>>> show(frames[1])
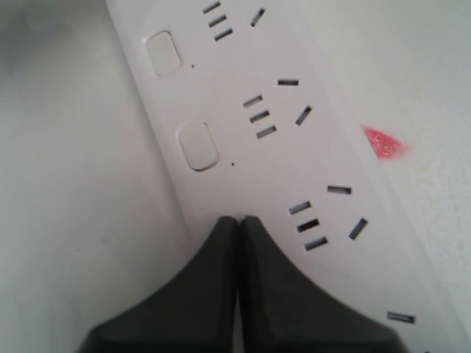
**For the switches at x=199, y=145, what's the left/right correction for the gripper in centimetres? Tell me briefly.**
About 1.4 centimeters to the left, I think.

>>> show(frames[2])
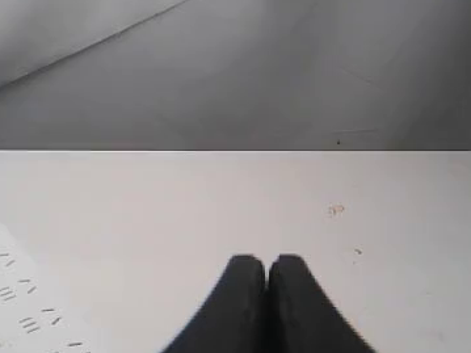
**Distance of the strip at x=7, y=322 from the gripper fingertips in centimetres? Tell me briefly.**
Looks like 34.5 centimeters.

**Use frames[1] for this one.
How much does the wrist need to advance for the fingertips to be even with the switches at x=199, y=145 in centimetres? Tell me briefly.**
About 2.6 centimeters along the axis.

